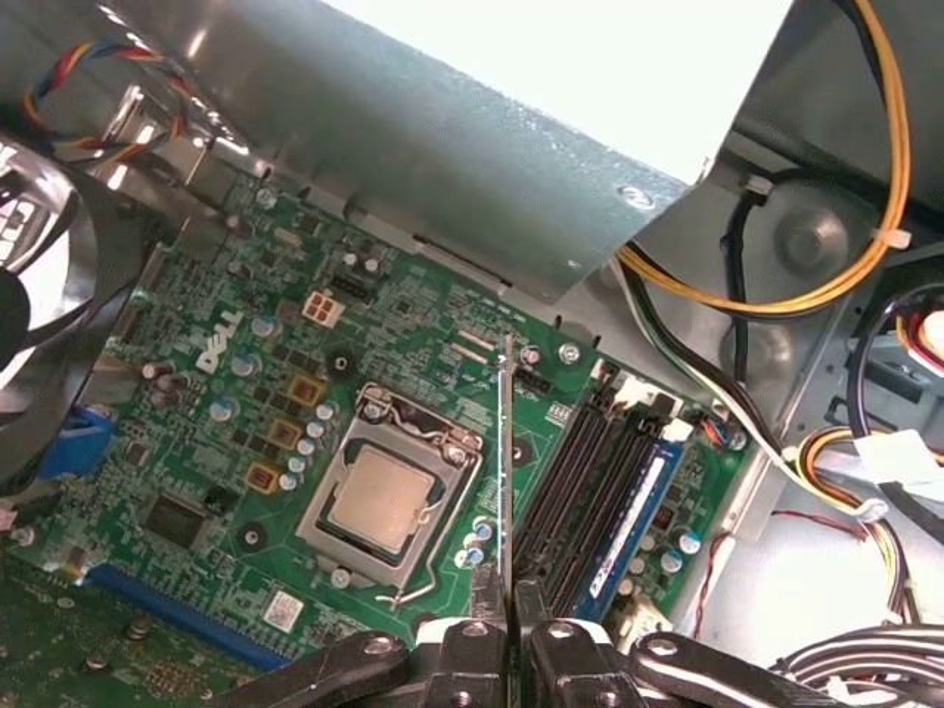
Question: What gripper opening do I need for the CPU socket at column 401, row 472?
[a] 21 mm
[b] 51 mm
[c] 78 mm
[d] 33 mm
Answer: [b] 51 mm

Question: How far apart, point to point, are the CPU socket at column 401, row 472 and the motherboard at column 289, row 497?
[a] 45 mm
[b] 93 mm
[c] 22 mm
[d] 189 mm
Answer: [a] 45 mm

